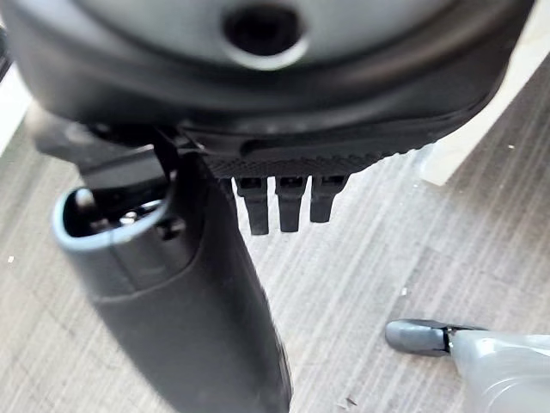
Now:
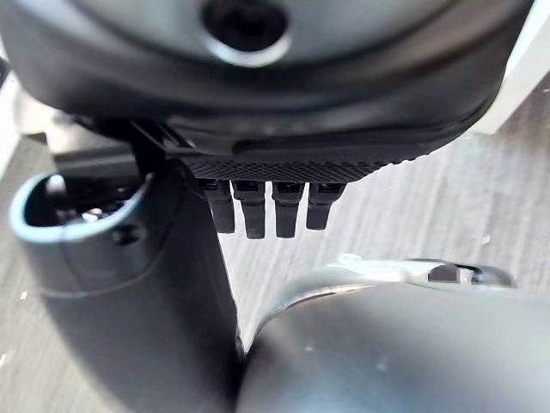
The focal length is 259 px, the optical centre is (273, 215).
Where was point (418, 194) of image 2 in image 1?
[353, 233]
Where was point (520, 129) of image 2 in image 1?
[471, 185]
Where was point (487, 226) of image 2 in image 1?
[408, 279]
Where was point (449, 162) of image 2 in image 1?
[390, 207]
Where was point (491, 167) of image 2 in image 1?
[429, 220]
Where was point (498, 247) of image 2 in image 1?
[414, 301]
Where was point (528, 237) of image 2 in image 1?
[446, 297]
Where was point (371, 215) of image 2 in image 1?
[308, 246]
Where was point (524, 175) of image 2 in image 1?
[460, 235]
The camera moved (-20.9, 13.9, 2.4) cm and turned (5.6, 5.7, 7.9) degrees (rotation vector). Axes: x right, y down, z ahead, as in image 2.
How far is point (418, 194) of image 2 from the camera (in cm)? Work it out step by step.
Match in image 1: (353, 233)
Lens distortion: small
Corrected for the turn = (353, 233) rotated by (-5.6, -5.7, -7.9) degrees = (330, 249)
Parallax in x = 330 − 418 = -88 px
Pixels from centre = 330 − 273 = 57 px
Depth = (focal length × move right − pixels from centre × move ahead) / parallax = (259 × (-20.9) − 57 × 2.4) / (-88) = (-5413.1 − 136.8) / (-88) = -5549.9 / (-88) = 63.1 cm
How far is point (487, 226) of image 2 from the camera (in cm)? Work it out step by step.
Match in image 1: (408, 279)
Lens distortion: small
Corrected for the turn = (408, 279) rotated by (-5.6, -5.7, -7.9) degrees = (389, 286)
Parallax in x = 389 − 487 = -98 px
Pixels from centre = 389 − 273 = 116 px
Depth = (focal length × move right − pixels from centre × move ahead) / parallax = (259 × (-20.9) − 116 × 2.4) / (-98) = (-5413.1 − 278.4) / (-98) = -5691.5 / (-98) = 58.1 cm
